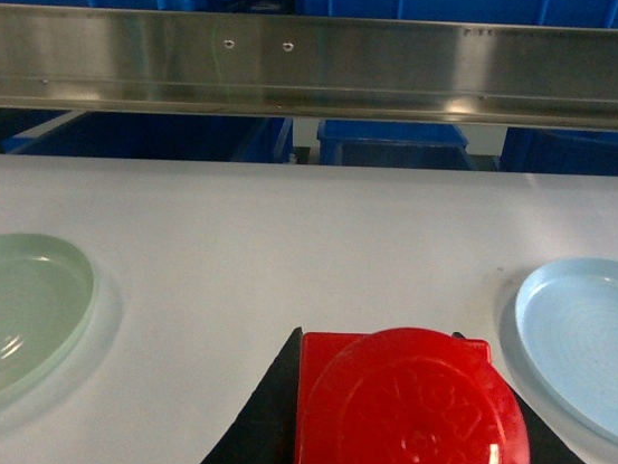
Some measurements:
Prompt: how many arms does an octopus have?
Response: eight

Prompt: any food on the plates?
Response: no, they're empty

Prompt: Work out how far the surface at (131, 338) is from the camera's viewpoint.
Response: 357 mm

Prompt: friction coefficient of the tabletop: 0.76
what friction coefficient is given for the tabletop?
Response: 0.76

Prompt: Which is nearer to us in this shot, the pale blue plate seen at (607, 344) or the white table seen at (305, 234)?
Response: the pale blue plate

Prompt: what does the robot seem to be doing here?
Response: It seems to be moving a red object over a table with plates on it.

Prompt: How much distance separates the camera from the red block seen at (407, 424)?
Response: 60 mm

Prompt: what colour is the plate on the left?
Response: pale green

